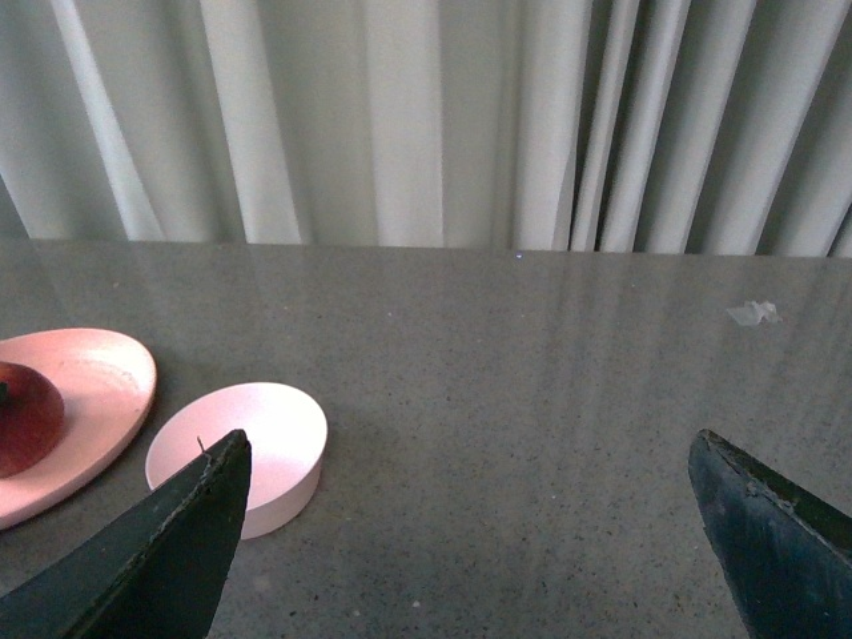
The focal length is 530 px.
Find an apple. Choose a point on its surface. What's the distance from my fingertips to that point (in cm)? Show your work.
Where the fingertips would meet: at (468, 444), depth: about 10.0 cm
Apple: at (31, 400), depth: about 39.4 cm
Ahead = object depth - fingertip depth = 39.4 - 10.0 = 29.4 cm
Right of the fingertips: about -30.4 cm
Down from the fingertips: about 3.3 cm
Distance = sqrt(ahead^2 + right^2 + down^2) = sqrt(29.4^2 + (-30.4)^2 + 3.3^2) = 42.4 cm
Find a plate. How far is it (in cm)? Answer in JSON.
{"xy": [101, 372], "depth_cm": 49.9}
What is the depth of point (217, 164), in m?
0.725
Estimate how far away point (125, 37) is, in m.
0.606
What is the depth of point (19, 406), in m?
0.385
